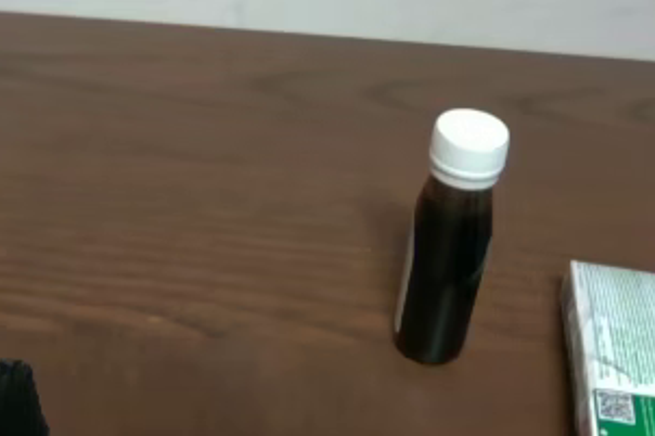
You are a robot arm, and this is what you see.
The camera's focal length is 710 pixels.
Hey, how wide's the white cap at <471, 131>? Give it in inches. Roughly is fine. about 1 in
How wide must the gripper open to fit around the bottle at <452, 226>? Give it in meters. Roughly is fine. about 0.03 m
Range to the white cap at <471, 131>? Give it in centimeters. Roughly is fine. about 27 cm
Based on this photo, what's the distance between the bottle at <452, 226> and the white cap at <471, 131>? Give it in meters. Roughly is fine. about 0.04 m
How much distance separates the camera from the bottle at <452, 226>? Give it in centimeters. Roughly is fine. about 28 cm
